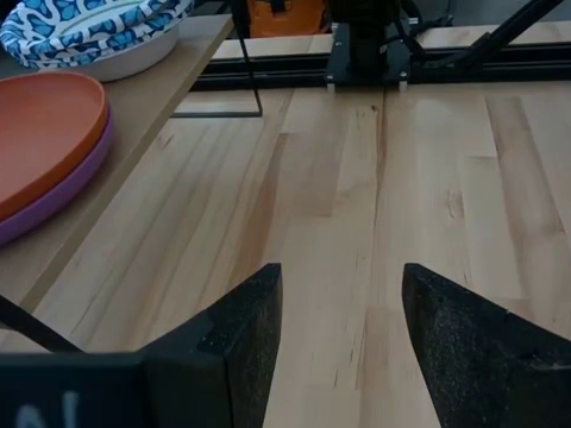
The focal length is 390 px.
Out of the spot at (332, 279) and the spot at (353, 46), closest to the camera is the spot at (332, 279).
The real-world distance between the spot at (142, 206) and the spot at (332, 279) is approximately 10.5 inches.
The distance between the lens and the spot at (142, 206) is 19.6 inches.
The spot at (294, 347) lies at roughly 13.1 inches from the camera.
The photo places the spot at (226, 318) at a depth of 2.9 inches.
